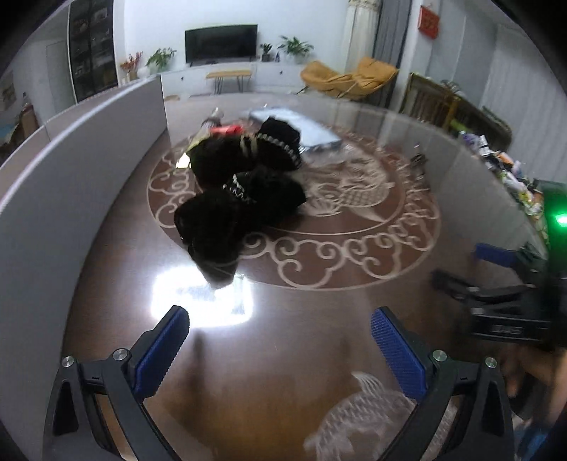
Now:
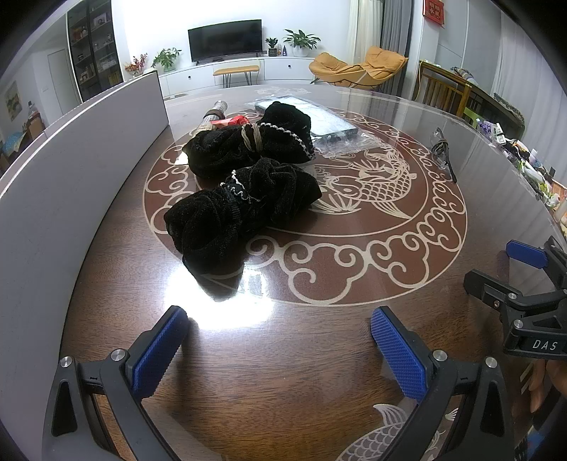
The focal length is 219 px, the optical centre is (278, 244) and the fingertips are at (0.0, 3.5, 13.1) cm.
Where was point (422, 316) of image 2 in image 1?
[392, 302]
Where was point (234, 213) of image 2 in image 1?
[235, 212]
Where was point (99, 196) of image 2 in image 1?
[106, 192]
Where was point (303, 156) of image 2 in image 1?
[292, 165]
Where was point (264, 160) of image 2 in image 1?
[261, 167]
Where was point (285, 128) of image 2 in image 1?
[279, 140]
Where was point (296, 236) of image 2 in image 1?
[284, 233]
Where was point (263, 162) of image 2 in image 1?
[260, 170]
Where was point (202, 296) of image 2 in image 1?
[204, 281]
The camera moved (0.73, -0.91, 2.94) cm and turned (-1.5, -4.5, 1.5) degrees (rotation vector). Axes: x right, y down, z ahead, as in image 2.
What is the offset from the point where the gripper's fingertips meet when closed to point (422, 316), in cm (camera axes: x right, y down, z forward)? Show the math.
Match in image 1: (392, 302)
Lens distortion: too large to triangulate
Depth: about 12.4 cm
Right of the camera: about 10.2 cm
Down from the camera: about 5.1 cm
Offset = (right, down, depth) - fingertips = (10.2, 5.1, 12.4) - (0.0, 3.5, 13.1) = (10.2, 1.6, -0.7) cm
If I closed now, would that point be between the fingertips? no
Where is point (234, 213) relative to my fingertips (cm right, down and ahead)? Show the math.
Match in image 1: (235, 212)
Lens distortion: small
Without the rotation = (235, 212) rotated by (1.5, 4.5, -1.5) degrees = (252, 207)
Parallax in x = 252 - 234 = 18 px
Pixels from centre = 252 - 278 = -26 px
Depth = (focal length * move right - pixels from centre * move ahead) / parallax = (219 * 0.73 - (-26) * 2.94) / 18 = (159.87 - (-76.44)) / 18 = 236.31 / 18 = 13.1 cm
Right of the camera = (x - centre x) * depth / focal length = (234 - 278) * 13.1 / 219 = -2.6 cm
Down from the camera = (y - centre y) * depth / focal length = (213 - 244) * 13.1 / 219 = -1.9 cm
Offset = (right, down, depth) - fingertips = (-2.6, -1.9, 13.1) - (0.0, 3.5, 13.1) = (-2.6, -5.4, 0.0) cm
If I closed now, would that point be between the fingertips? no
